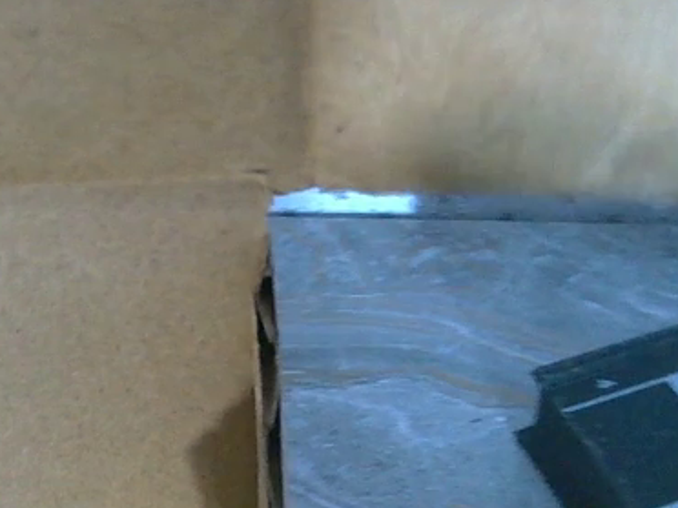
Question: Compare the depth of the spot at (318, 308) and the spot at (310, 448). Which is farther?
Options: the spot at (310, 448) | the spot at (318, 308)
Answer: the spot at (318, 308)

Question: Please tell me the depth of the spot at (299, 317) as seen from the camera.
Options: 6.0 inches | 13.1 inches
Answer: 13.1 inches

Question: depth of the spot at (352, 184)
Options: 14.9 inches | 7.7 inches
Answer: 14.9 inches

